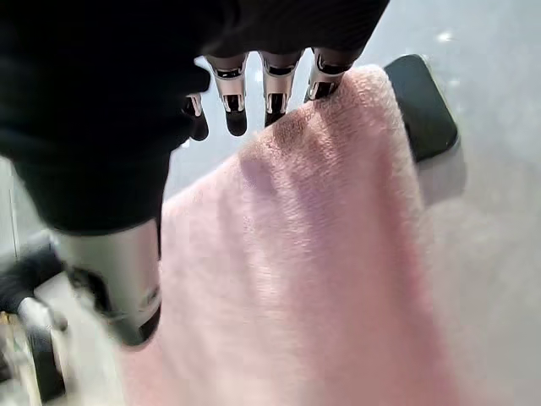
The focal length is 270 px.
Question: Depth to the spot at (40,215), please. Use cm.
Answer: It's about 5.9 cm away.

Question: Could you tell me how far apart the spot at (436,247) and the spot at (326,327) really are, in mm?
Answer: Roughly 79 mm.

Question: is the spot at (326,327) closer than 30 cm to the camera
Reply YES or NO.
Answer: YES.

